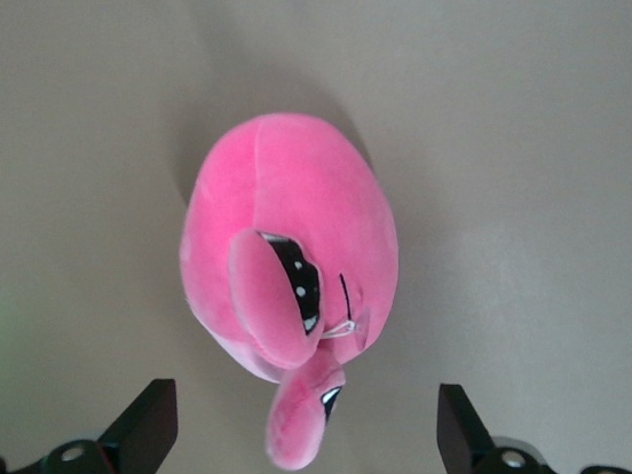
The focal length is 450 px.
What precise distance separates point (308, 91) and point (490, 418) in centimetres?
32.2

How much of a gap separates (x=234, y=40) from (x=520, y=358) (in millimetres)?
332

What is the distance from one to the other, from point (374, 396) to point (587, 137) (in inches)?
10.75

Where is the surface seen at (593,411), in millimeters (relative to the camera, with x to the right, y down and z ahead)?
(242, 152, 371)

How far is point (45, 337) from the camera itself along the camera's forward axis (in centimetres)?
43.6

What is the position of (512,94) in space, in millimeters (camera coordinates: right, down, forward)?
(129, -94, 286)

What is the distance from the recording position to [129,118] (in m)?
0.335

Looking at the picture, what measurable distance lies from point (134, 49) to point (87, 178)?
110 mm

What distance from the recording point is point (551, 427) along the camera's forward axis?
38.4 centimetres

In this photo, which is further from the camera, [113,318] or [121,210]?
[113,318]

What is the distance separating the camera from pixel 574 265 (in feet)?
1.062

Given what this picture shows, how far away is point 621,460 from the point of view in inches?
15.25

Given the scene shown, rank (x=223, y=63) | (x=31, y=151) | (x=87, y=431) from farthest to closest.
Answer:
(x=87, y=431)
(x=31, y=151)
(x=223, y=63)

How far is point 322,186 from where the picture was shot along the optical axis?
22.8cm

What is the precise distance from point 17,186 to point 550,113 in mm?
412

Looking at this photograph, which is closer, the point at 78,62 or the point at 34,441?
the point at 78,62

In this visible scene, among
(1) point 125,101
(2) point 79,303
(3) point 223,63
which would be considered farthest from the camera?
(2) point 79,303

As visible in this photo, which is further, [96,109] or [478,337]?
[478,337]

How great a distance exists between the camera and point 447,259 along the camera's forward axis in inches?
13.33

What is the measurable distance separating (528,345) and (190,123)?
0.319m

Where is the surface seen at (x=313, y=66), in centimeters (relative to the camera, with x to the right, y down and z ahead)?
(-0.2, -11.5, 30.0)

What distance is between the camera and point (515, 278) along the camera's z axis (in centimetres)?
33.5

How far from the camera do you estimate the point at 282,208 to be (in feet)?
0.706
